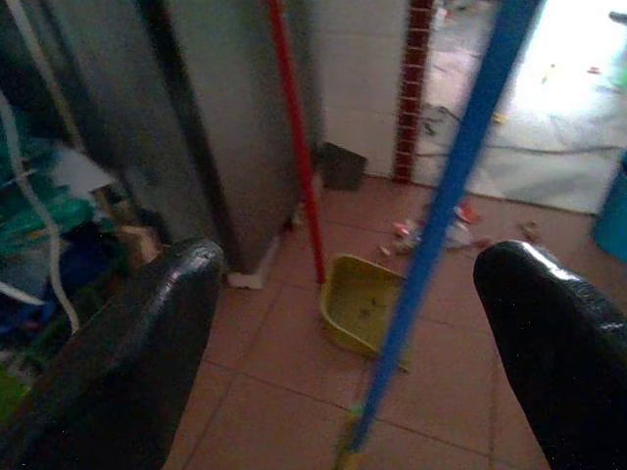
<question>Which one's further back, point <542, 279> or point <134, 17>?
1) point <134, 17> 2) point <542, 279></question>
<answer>1</answer>
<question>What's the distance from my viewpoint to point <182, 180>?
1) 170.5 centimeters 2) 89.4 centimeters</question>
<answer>2</answer>
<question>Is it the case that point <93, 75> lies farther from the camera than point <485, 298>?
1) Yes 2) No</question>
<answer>1</answer>
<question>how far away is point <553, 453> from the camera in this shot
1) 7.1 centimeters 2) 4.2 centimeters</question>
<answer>1</answer>
